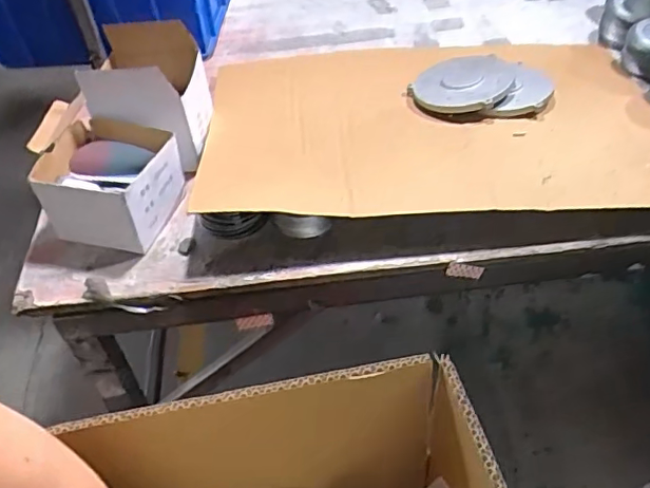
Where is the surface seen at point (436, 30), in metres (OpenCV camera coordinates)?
(0.226, -0.434, 1.237)

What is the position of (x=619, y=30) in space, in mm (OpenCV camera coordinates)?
(559, -405, 1154)

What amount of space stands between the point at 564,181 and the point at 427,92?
0.842 feet

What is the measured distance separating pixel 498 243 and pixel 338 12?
716 mm

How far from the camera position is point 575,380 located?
1.418 metres

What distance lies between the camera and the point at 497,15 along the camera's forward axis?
1346 mm

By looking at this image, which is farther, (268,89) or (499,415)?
(499,415)

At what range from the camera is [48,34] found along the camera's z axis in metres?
1.098

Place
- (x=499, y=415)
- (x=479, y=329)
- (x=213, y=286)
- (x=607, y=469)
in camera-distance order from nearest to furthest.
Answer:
1. (x=213, y=286)
2. (x=607, y=469)
3. (x=499, y=415)
4. (x=479, y=329)

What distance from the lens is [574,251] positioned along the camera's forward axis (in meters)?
0.779

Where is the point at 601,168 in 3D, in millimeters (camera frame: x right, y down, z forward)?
(383, -104, 843)

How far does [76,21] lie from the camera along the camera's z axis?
1097mm

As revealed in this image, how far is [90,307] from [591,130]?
74.9cm

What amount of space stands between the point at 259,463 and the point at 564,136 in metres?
0.659

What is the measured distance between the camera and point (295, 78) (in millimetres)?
1178

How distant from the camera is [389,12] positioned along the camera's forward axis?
128.5 centimetres

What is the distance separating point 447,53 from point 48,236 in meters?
0.751

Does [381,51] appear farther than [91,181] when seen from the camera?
Yes

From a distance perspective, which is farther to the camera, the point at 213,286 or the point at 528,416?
the point at 528,416

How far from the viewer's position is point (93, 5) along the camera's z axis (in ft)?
3.634

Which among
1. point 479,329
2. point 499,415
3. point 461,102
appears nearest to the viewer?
point 461,102

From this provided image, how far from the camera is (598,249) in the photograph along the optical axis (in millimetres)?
777

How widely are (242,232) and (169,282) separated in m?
0.111
